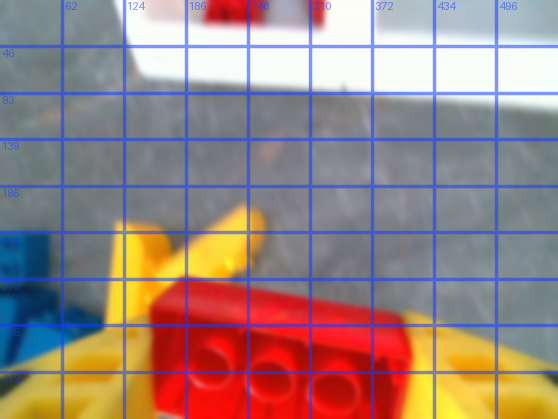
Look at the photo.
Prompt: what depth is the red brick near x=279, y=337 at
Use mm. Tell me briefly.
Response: Estimated at 84 mm.

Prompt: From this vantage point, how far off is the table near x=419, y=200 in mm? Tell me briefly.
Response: About 193 mm from the camera.

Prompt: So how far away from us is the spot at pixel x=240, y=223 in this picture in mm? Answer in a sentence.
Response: The spot at pixel x=240, y=223 sits about 179 mm away.

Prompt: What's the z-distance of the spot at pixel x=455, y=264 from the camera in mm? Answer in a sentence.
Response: The spot at pixel x=455, y=264 sits about 186 mm away.

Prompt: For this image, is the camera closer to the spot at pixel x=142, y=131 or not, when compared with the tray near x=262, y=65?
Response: No

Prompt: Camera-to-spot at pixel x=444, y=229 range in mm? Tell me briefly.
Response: Looks like 189 mm.

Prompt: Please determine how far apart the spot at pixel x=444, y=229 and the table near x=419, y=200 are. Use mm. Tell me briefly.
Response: Estimated: 21 mm.

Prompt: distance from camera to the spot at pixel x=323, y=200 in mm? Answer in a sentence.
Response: The camera is 203 mm from the spot at pixel x=323, y=200.

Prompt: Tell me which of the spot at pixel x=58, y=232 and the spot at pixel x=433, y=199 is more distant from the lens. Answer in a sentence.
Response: The spot at pixel x=58, y=232 lies farther out.

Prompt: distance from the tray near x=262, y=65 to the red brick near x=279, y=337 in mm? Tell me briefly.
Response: roughly 145 mm

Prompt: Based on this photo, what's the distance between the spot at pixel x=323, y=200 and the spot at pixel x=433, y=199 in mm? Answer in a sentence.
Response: They're about 62 mm apart.

